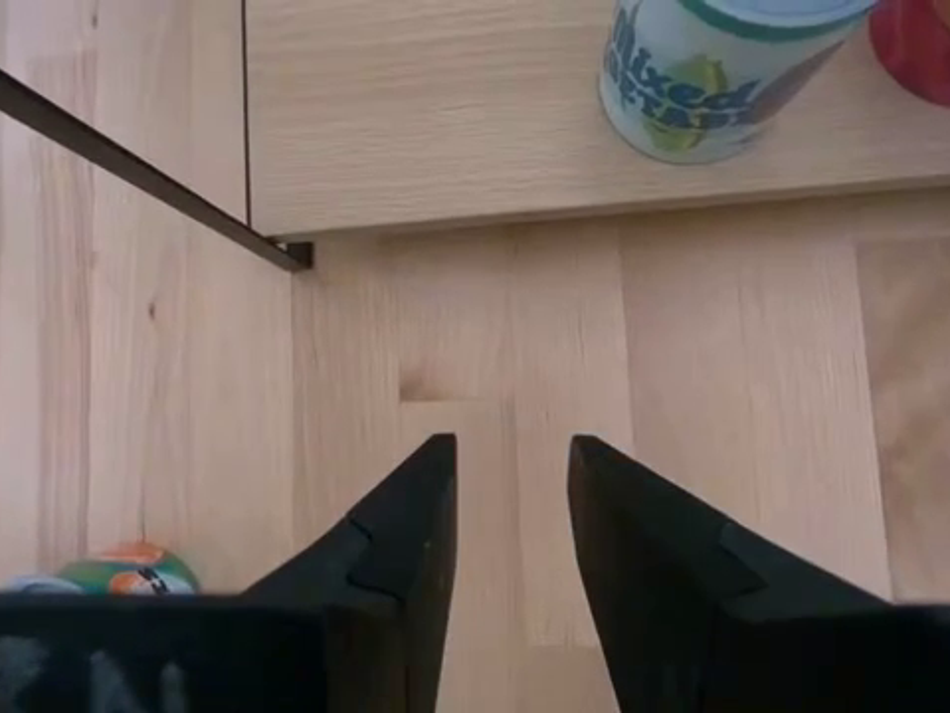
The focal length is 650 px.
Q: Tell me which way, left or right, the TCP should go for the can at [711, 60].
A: My answer: right.
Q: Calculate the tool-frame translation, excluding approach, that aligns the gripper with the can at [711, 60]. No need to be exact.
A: It's 55 millimetres to the right and 70 millimetres up in the gripper's frame.
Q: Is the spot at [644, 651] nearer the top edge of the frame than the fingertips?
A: No.
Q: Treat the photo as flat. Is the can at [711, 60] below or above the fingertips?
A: In the photo, the can at [711, 60] is above the fingertips.
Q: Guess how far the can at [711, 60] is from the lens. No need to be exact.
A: It's roughly 162 millimetres from the lens.
